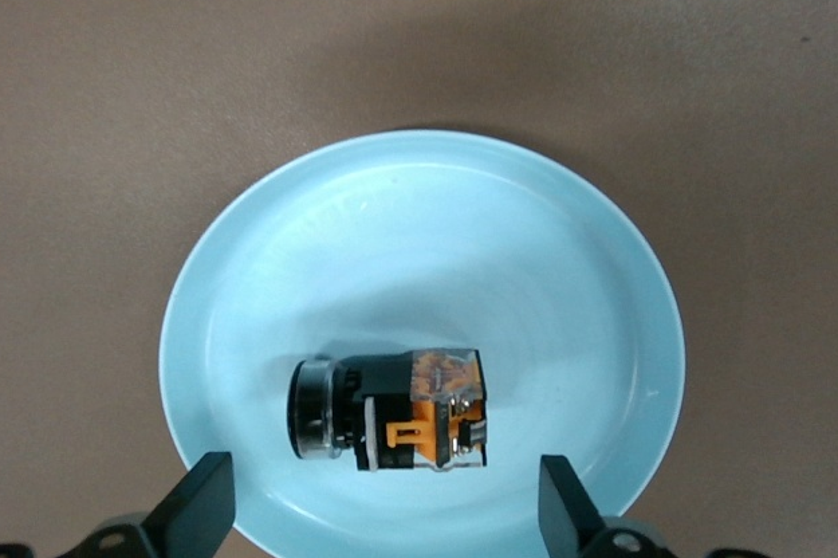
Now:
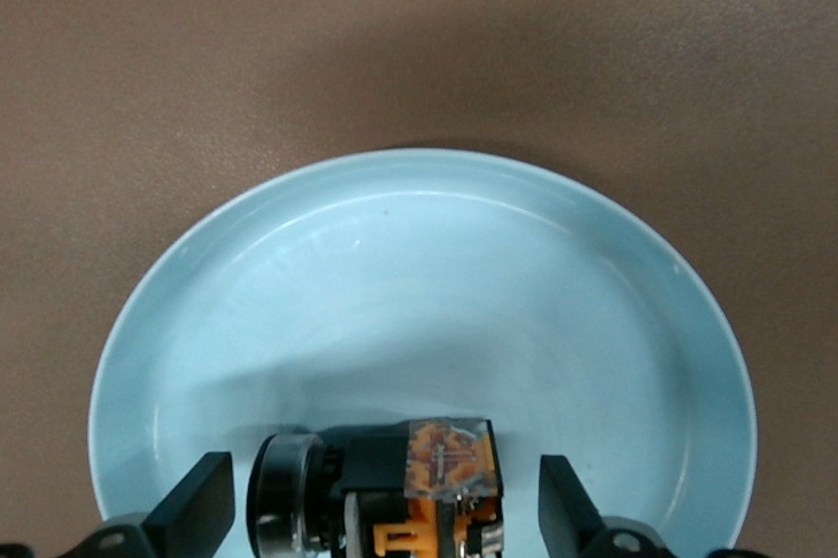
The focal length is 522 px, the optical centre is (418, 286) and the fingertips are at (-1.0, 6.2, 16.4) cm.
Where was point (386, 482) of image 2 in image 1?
[396, 390]
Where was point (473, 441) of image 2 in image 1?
[464, 364]
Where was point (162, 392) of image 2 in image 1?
[214, 328]
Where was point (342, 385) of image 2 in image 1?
[359, 320]
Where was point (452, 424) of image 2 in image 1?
[447, 353]
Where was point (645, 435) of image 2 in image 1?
[602, 363]
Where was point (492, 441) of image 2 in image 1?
[479, 364]
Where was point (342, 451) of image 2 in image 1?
[359, 372]
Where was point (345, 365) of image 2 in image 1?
[361, 304]
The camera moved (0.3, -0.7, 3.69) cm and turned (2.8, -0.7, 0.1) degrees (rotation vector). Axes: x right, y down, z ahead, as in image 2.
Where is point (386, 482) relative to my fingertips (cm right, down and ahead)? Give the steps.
In image 1: (396, 390)
Lens distortion: small
Without the rotation = (396, 390) rotated by (-2.8, 0.7, -0.1) degrees = (402, 417)
Parallax in y = 417 − 482 = -65 px
Pixels from centre = 417 − 286 = 131 px
Depth = (focal length × move down − pixels from centre × move ahead) / parallax = (522 × (-0.7) − 131 × 3.69) / (-65) = (-365.4 − 483.39) / (-65) = -848.79 / (-65) = 13.1 cm
Right of the camera = (x − centre x) × depth / focal length = (386 − 418) × 13.1 / 522 = -0.8 cm
Down from the camera = (y − centre y) × depth / focal length = (482 − 286) × 13.1 / 522 = 4.9 cm
From the fingertips = (right, down, depth) − fingertips = (-0.8, 4.9, 13.1) − (-1.0, 6.2, 16.4) = (0.2, -1.3, -3.3) cm
If I closed now, would that point be between the fingertips? maybe
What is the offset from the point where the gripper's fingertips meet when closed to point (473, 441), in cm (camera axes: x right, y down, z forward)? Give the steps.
In image 1: (464, 364)
Lens distortion: small
Without the rotation = (464, 364) rotated by (-2.8, 0.7, -0.1) degrees = (471, 390)
Parallax in y = 390 − 441 = -51 px
Pixels from centre = 390 − 286 = 104 px
Depth = (focal length × move down − pixels from centre × move ahead) / parallax = (522 × (-0.7) − 104 × 3.69) / (-51) = (-365.4 − 383.76) / (-51) = -749.16 / (-51) = 14.7 cm
Right of the camera = (x − centre x) × depth / focal length = (473 − 418) × 14.7 / 522 = 1.5 cm
Down from the camera = (y − centre y) × depth / focal length = (441 − 286) × 14.7 / 522 = 4.4 cm
From the fingertips = (right, down, depth) − fingertips = (1.5, 4.4, 14.7) − (-1.0, 6.2, 16.4) = (2.5, -1.8, -1.7) cm
If I closed now, would that point be between the fingertips? no
